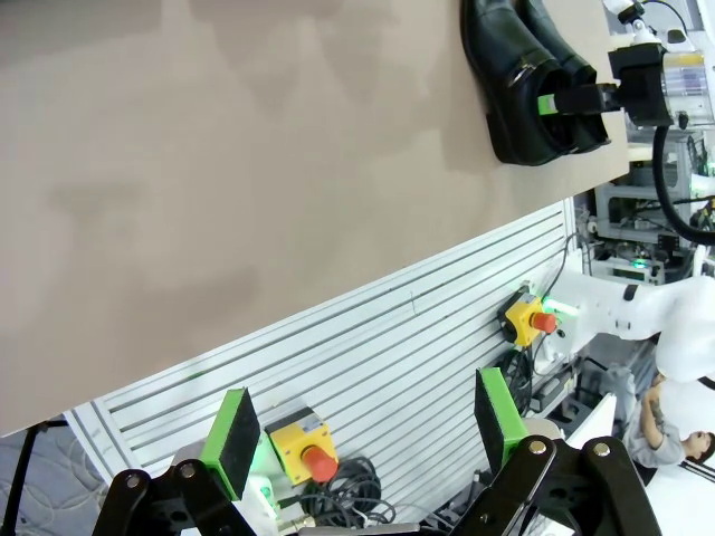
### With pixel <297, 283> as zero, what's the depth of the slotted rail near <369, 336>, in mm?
230 millimetres

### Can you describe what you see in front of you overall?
A pair of black shoes sits near the edge of a tan work surface, with another robot arm's gripper reaching to them. Beyond the edge is a slotted pale metal frame with yellow boxes carrying red buttons and some coiled cables. A person and more equipment are visible in the background.

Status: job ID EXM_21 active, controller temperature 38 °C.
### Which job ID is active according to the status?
EXM_21

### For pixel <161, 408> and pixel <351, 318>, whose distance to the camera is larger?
Pixel <351, 318>

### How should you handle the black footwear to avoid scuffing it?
Grip gently, without scraping the surface.

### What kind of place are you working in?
It looks like a robotics lab or workshop, with robot arms, cables and equipment around.

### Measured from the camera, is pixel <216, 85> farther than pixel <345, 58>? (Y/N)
N

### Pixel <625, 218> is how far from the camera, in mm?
2299 millimetres

